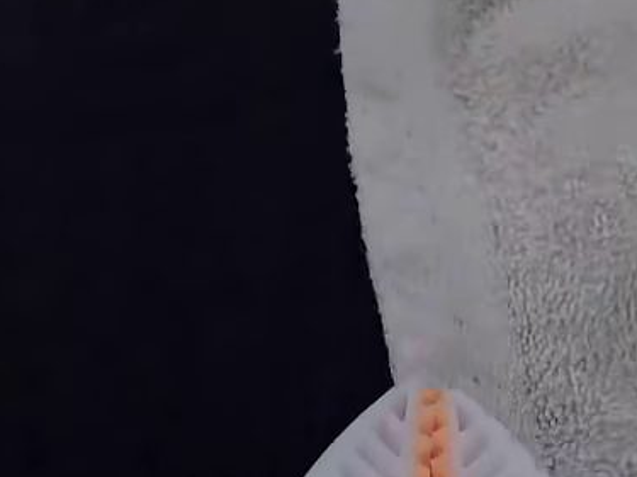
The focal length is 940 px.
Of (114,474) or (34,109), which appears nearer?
(114,474)

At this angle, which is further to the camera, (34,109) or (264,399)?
(34,109)

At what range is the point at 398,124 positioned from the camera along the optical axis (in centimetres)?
17.1

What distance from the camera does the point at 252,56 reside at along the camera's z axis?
0.622 feet

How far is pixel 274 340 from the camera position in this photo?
6.12 inches

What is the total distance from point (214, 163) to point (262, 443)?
57mm

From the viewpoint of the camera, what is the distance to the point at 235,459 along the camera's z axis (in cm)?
14.6

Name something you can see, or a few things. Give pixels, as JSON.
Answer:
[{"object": "towel", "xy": [620, 260]}]

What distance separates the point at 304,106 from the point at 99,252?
49 millimetres

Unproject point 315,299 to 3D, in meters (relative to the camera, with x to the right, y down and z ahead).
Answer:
(-0.001, 0.010, 0.158)

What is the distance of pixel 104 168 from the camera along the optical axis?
0.181m

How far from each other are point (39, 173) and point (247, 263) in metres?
0.052

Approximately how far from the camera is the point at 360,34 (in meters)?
0.184

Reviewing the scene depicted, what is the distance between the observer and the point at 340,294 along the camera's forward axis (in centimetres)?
15.8

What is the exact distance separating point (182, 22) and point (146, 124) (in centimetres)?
2.8

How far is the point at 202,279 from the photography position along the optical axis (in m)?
0.164

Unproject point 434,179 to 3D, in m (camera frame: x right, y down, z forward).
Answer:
(0.020, -0.010, 0.164)
